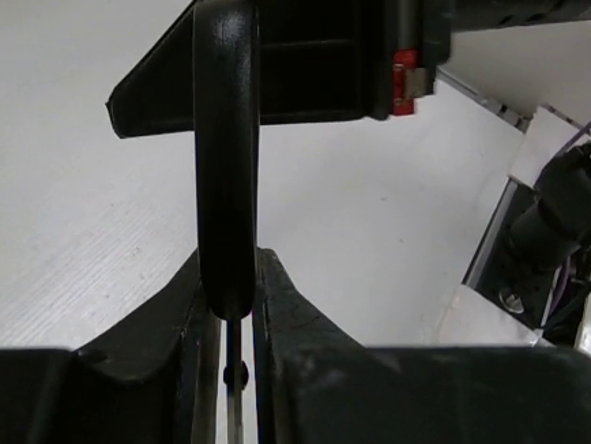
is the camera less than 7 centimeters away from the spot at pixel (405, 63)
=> no
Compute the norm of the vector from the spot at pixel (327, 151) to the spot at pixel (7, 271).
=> approximately 34.9 centimeters
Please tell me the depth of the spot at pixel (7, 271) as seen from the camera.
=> approximately 40.1 centimeters
